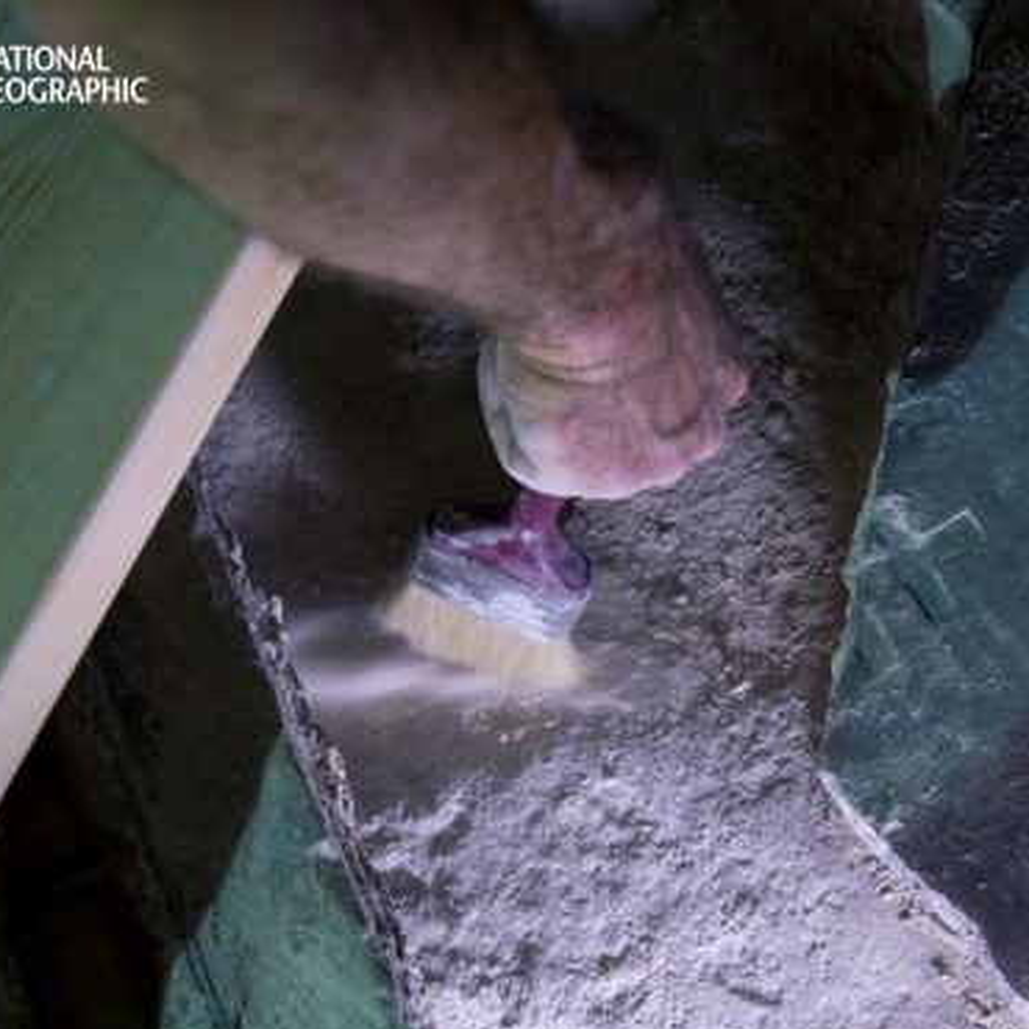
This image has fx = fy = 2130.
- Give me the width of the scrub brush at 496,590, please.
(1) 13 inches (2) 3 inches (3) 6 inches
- (2)
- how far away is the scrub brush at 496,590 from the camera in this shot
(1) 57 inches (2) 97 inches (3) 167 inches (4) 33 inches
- (4)
